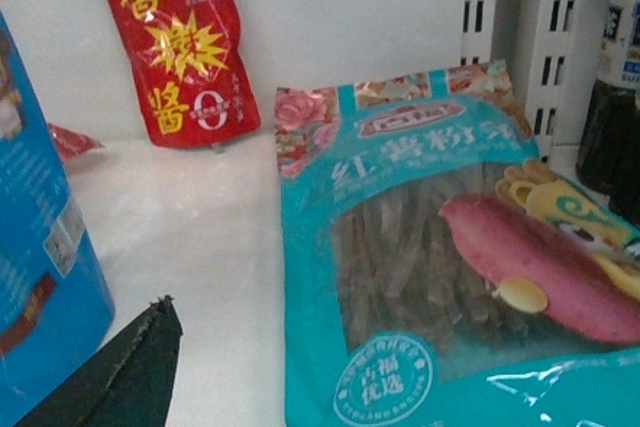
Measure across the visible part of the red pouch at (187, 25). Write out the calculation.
Actual span ~ 8.9 cm
Opposite edges: (125, 45), (236, 11)
Apparent span = sqrt((236 - 125)**2 + (45 - 11)**2) = 116 px
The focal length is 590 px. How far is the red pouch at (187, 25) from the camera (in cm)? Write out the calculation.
Distance = focal length * actual span / apparent span = 590 * 8.9 / 116 = 45.3 cm
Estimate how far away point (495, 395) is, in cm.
21.3
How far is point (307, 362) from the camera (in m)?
0.254
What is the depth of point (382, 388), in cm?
22.7
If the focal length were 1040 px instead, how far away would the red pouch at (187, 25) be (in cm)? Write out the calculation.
Distance = focal length * actual span / apparent span = 1040 * 8.9 / 116 = 79.8 cm
